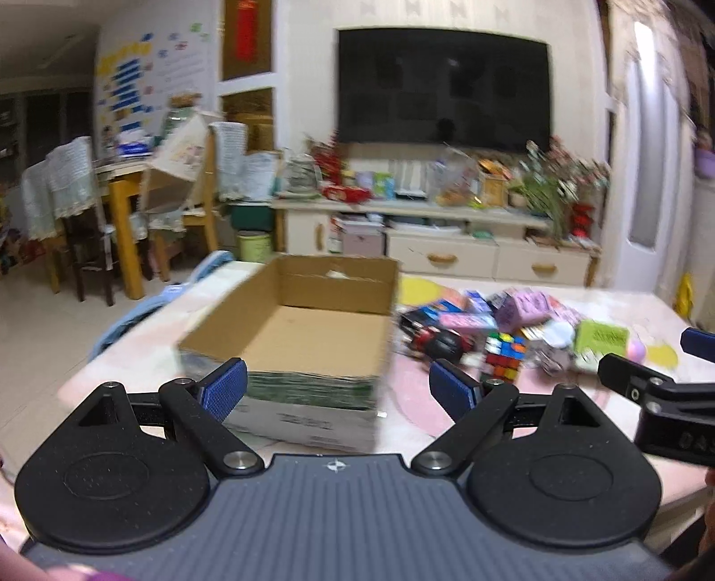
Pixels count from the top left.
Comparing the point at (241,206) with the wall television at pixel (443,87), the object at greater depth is the point at (241,206).
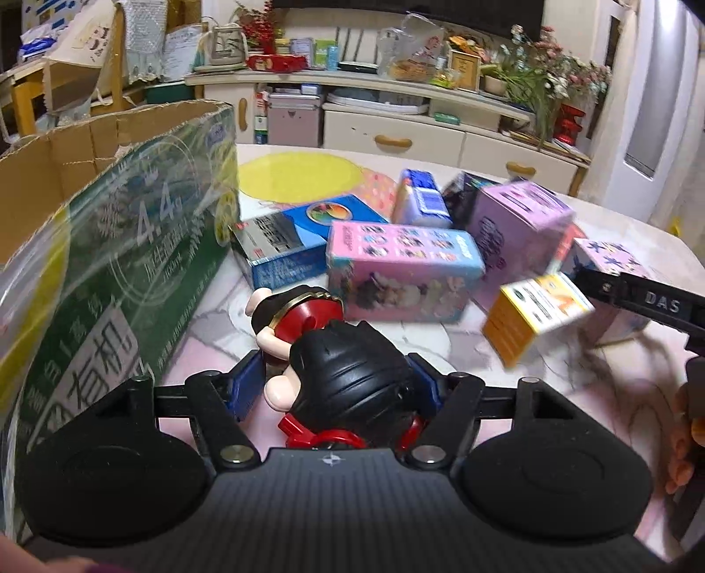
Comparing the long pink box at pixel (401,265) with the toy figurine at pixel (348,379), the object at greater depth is the long pink box.
